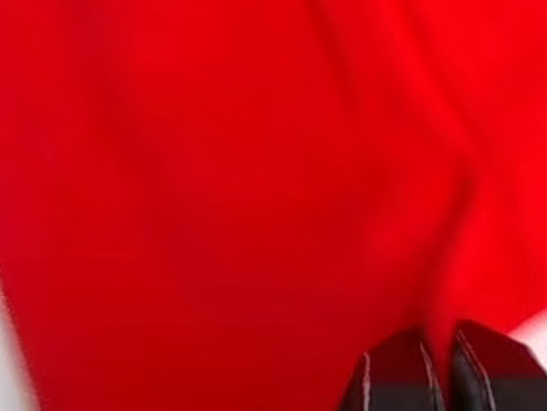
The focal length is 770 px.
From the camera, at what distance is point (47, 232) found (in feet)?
0.400

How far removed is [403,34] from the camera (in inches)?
4.86

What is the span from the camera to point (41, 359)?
0.113 meters

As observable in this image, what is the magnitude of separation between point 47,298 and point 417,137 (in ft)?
0.196

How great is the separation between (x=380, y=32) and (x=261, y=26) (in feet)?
0.067

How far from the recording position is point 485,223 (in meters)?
0.108

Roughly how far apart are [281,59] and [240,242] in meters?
0.033

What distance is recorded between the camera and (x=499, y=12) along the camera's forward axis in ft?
0.406

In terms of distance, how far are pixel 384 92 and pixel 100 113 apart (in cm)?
4.6

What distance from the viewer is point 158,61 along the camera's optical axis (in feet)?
0.432

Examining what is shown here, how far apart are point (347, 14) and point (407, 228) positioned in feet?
0.132

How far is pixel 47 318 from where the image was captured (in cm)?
11.6

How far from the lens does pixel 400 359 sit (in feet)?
0.254

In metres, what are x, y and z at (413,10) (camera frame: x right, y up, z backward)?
(0.023, 0.032, -0.125)

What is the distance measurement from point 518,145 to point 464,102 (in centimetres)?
1.1

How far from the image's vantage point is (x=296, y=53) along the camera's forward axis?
0.128 metres

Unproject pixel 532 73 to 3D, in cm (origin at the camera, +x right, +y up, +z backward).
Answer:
(4.1, 2.1, -11.8)

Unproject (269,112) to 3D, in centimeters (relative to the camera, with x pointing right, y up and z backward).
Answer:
(0.0, 1.5, -12.4)
